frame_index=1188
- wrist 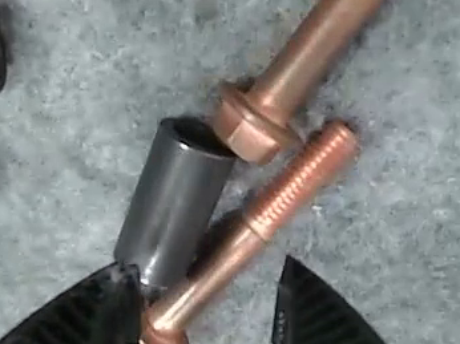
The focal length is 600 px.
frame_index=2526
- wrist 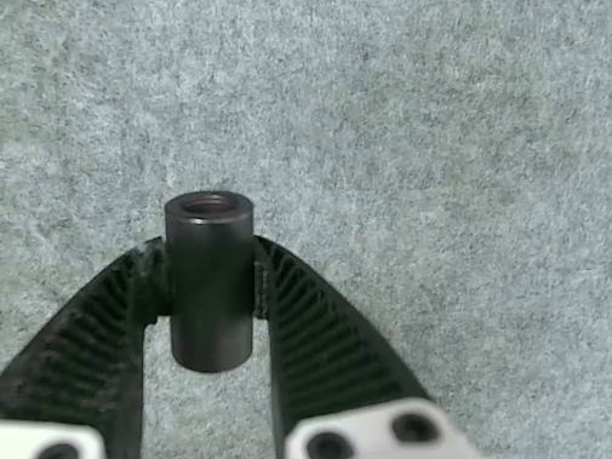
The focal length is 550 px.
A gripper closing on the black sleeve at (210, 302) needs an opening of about 2.0 centimetres.
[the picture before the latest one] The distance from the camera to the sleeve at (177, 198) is 12.5 centimetres.
